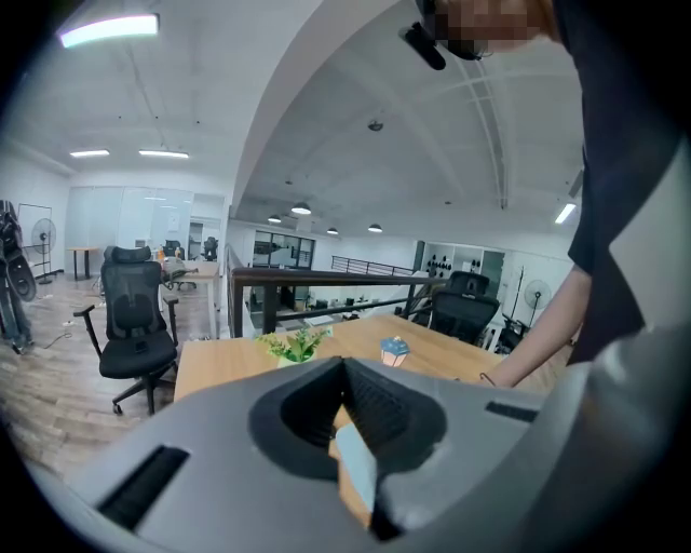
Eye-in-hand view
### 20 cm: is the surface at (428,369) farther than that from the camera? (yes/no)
yes

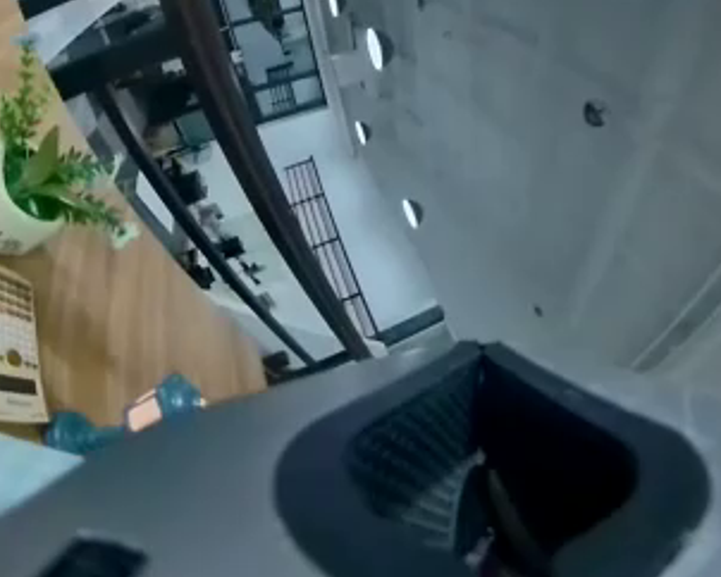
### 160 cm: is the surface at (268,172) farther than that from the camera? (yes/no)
no

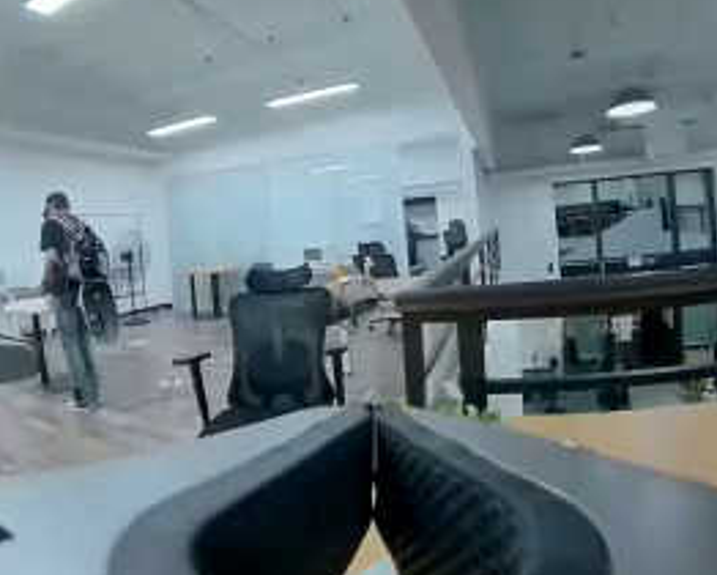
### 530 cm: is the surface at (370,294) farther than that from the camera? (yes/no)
no

